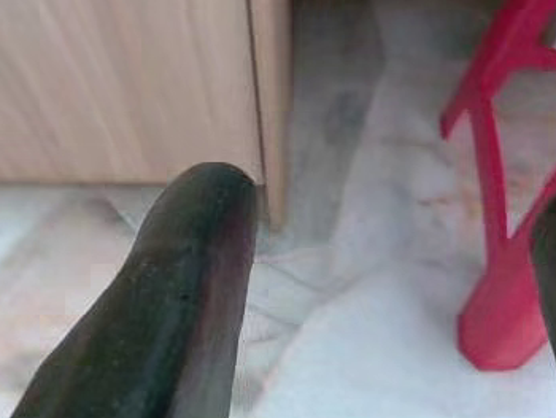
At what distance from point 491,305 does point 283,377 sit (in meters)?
0.22

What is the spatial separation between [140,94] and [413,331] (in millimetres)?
368

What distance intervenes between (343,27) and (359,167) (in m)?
0.24

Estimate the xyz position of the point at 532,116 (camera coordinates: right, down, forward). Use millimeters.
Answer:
(338, -122, 828)

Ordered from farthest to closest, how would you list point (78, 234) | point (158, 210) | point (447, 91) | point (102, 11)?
point (447, 91) > point (78, 234) > point (102, 11) > point (158, 210)

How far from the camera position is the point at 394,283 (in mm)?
715

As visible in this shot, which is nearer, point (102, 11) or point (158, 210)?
point (158, 210)

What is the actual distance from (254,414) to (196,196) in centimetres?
58.9

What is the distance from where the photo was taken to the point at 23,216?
0.77 m

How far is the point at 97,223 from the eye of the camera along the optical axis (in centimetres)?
76.5

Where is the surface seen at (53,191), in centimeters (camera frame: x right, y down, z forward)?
(-26.1, -2.1, 79.0)

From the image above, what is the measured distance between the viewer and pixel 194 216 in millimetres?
84

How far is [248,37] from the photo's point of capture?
0.48 metres

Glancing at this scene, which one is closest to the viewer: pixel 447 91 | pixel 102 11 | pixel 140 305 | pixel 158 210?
pixel 140 305

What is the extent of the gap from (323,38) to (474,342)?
0.48m

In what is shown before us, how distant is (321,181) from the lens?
31.17 inches

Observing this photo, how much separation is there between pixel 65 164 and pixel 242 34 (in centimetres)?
26.4

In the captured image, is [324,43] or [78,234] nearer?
[78,234]

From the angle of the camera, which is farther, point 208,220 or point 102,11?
point 102,11

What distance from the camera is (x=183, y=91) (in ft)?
1.78

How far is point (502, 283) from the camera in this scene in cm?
57.0

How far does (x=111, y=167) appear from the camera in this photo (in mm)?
655

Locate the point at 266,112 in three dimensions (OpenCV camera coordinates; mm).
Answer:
(-10, -83, 559)
